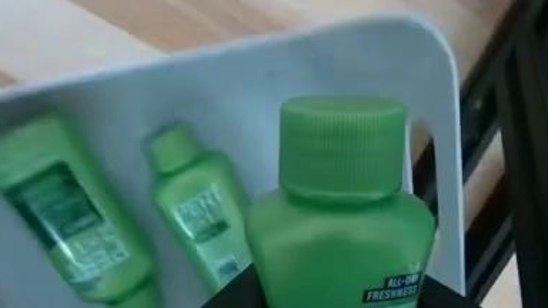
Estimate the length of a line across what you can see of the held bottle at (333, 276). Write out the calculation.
Real span ≈ 2.9 cm
Edge pixels: (260, 276), (424, 276)
Span in the image = 424 - 260 = 164 px
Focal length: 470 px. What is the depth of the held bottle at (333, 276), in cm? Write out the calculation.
Distance from the camera = focal length * real span / span in the image = 470 * 2.9 / 164 = 8.3 cm
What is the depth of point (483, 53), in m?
0.236
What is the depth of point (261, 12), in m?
0.204
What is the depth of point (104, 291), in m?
0.194
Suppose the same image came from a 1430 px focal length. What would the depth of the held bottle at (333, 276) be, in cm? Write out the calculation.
Distance from the camera = focal length * real span / span in the image = 1430 * 2.9 / 164 = 25.3 cm
